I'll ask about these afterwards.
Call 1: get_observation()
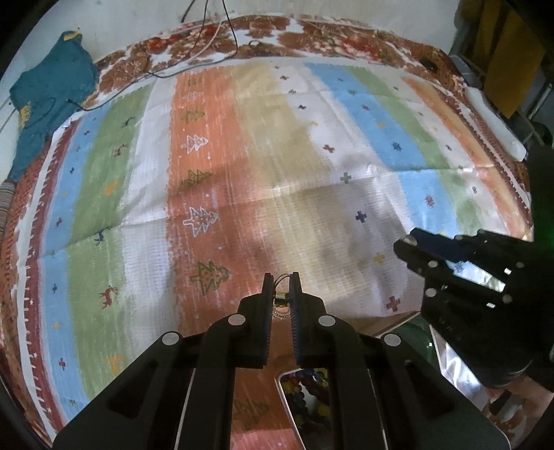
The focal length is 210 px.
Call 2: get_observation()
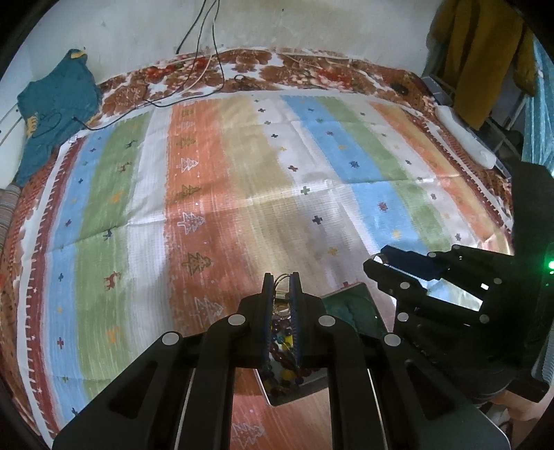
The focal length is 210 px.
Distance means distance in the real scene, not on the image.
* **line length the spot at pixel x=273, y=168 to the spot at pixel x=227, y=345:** 341 millimeters
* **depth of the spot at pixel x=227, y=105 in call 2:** 481 millimeters
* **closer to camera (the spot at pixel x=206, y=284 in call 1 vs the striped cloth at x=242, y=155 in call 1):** The spot at pixel x=206, y=284 in call 1
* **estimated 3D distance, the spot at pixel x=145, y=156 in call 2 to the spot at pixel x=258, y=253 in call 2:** 311 millimeters
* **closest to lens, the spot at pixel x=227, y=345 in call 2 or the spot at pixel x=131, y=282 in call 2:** The spot at pixel x=227, y=345 in call 2
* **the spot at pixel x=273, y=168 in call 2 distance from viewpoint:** 372 millimeters
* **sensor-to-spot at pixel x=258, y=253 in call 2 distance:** 290 millimeters
